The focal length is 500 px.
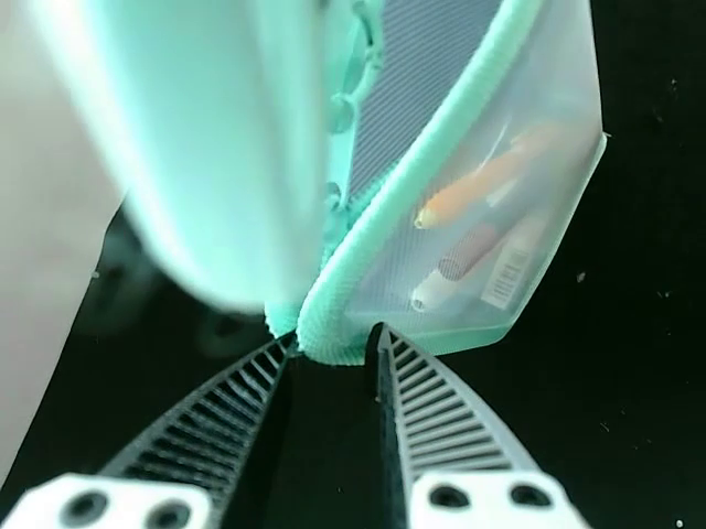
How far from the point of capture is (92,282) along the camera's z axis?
47.6 cm

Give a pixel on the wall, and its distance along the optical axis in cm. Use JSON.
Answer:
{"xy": [39, 243], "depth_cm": 41.7}

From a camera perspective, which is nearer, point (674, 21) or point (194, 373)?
point (674, 21)

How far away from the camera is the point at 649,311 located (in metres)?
0.261

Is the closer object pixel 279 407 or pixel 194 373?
pixel 279 407

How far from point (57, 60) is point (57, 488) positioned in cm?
37.8

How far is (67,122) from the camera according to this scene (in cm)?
38.4

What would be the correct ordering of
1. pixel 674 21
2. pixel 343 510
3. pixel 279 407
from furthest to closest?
pixel 343 510
pixel 674 21
pixel 279 407

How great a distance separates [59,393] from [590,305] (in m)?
0.490

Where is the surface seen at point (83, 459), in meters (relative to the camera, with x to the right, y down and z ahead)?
(-0.257, 0.183, 0.475)

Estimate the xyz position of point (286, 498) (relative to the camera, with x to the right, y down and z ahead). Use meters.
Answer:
(-0.049, 0.168, 0.362)

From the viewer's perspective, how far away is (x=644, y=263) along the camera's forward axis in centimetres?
26.3

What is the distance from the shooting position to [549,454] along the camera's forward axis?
280mm

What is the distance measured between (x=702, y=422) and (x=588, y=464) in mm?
60

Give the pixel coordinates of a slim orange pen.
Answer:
(484, 182)

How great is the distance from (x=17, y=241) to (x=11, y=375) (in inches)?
5.66

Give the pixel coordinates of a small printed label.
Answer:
(507, 277)

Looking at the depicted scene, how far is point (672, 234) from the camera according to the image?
25.7 centimetres

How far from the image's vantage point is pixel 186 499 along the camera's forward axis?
0.241 ft

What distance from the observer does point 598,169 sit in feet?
0.904
